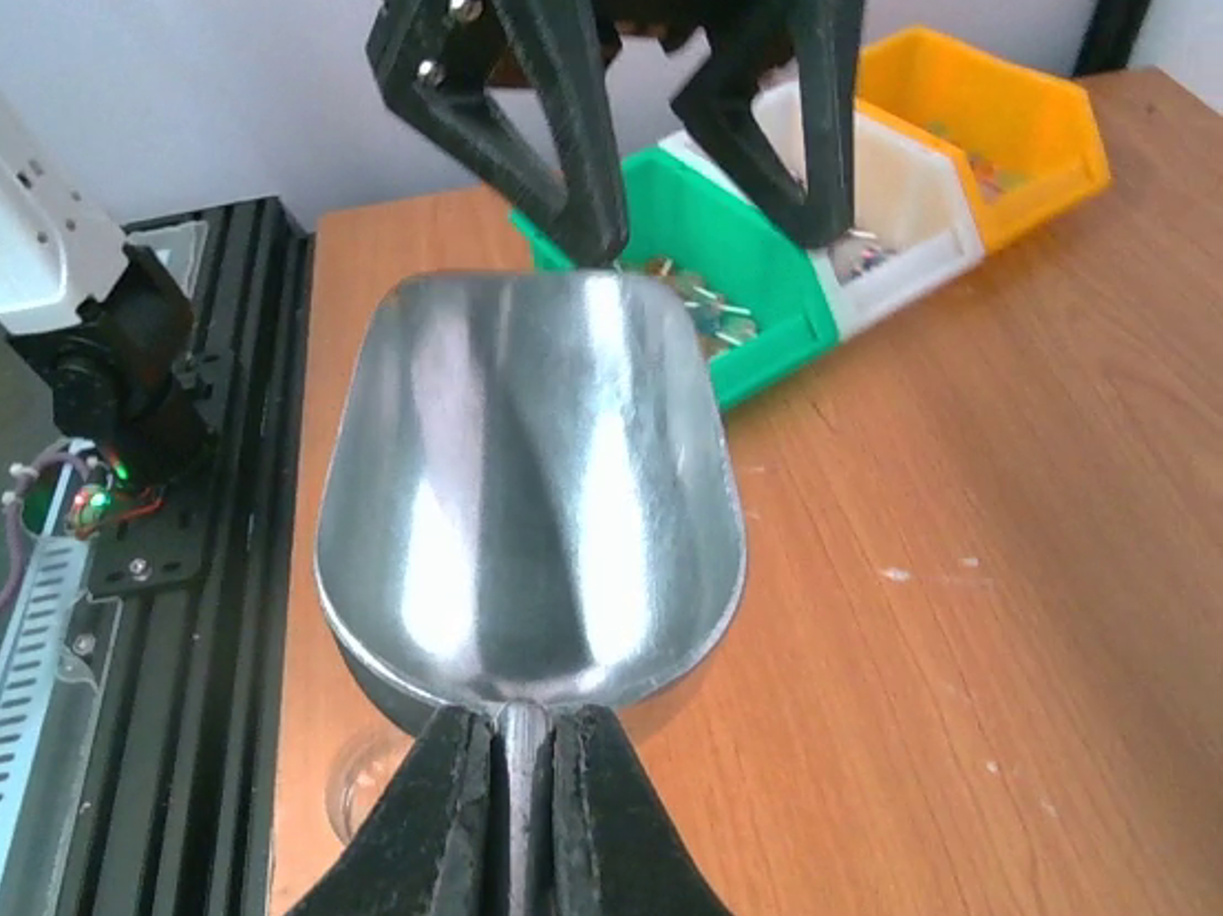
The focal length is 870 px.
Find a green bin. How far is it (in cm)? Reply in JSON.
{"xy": [685, 219], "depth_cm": 57.8}
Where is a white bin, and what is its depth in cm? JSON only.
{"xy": [910, 199], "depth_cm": 56.0}
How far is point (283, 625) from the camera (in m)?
0.482
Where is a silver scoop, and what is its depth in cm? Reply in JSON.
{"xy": [533, 541], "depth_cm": 11.9}
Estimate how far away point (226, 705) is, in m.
0.458
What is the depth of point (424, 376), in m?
0.137
